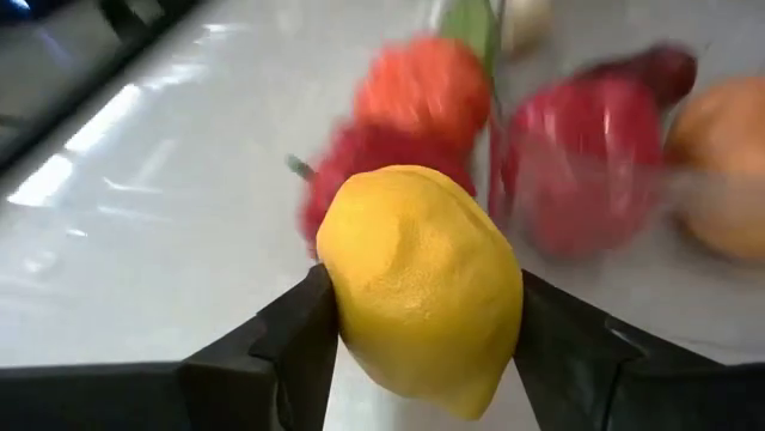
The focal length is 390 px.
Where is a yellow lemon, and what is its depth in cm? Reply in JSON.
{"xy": [415, 252], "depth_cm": 8.1}
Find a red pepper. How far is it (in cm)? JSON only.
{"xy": [371, 147], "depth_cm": 15.4}
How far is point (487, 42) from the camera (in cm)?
24.8
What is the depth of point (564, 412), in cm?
7.4
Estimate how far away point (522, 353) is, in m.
0.091
